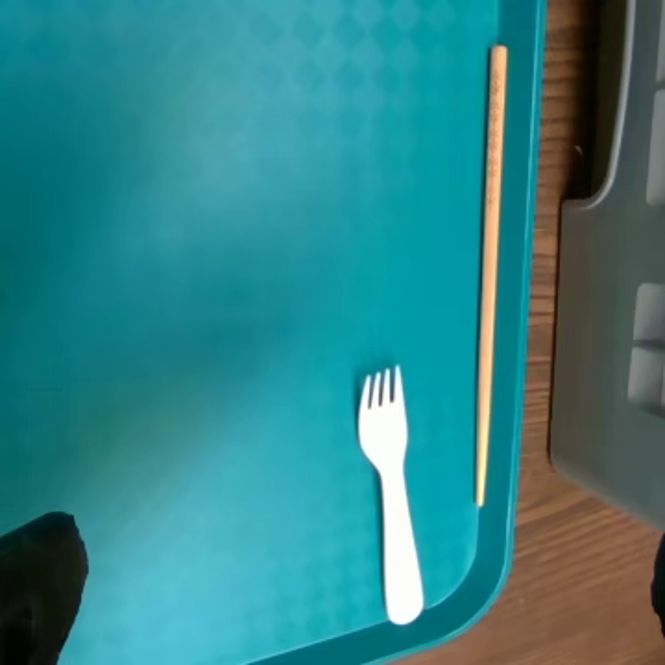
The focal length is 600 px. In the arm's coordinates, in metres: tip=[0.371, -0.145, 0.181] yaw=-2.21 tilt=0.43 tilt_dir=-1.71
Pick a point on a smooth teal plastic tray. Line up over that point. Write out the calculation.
Smooth teal plastic tray: pixel (137, 233)
Where the gripper would land: (211, 310)
Gap right in the picture ≈ -0.028 m
Gap up in the picture ≈ 0.034 m
Picture right, in the arm's axes = (cos(yaw), sin(yaw)) = (cos(-2.21), sin(-2.21)) = (-0.597, -0.803)
Picture up, in the arm's axes = (-sin(yaw), cos(yaw)) = (0.803, -0.597)
Move = gap right × picture right + gap up × picture up = -0.028 × (-0.597, -0.803) + 0.034 × (0.803, -0.597) = (0.044, 0.002) m
Goal = tip + move = (0.371, -0.145) + (0.044, 0.002) = (0.415, -0.143) m
Length of the move = √(0.044² + 0.002²) = 0.044 m
Lined up before moving (within 0.02 m)? 0.044 ≥ 0.02, so no
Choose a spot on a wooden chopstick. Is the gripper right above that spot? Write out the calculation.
Wooden chopstick: pixel (499, 56)
Where the gripper would land: (211, 310)
Gap right in the picture ≈ 0.134 m
Gap up in the picture ≈ 0.111 m
Picture right, in the arm's axes = (cos(yaw), sin(yaw)) = (cos(-2.21), sin(-2.21)) = (-0.597, -0.803)
Picture up, in the arm's axes = (-sin(yaw), cos(yaw)) = (0.803, -0.597)
Move = gap right × picture right + gap up × picture up = 0.134 × (-0.597, -0.803) + 0.111 × (0.803, -0.597) = (0.009, -0.174) m
Goal = tip + move = (0.371, -0.145) + (0.009, -0.174) = (0.380, -0.319) m
Length of the move = √(0.009² + (-0.174)²) = 0.174 m
Lined up (within 0.02 m)? 0.174 ≥ 0.02, so no
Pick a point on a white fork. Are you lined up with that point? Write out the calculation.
White fork: pixel (383, 407)
Where the gripper would land: (211, 310)
Gap right in the picture ≈ 0.079 m
Gap up in the picture ≈ -0.055 m
Picture right, in the arm's axes = (cos(yaw), sin(yaw)) = (cos(-2.21), sin(-2.21)) = (-0.597, -0.803)
Picture up, in the arm's axes = (-sin(yaw), cos(yaw)) = (0.803, -0.597)
Move = gap right × picture right + gap up × picture up = 0.079 × (-0.597, -0.803) + (-0.055) × (0.803, -0.597) = (-0.091, -0.031) m
Goal = tip + move = (0.371, -0.145) + (-0.091, -0.031) = (0.280, -0.176) m
Length of the move = √((-0.091)² + (-0.031)²) = 0.096 m
Lined up (within 0.02 m)? 0.096 ≥ 0.02, so no
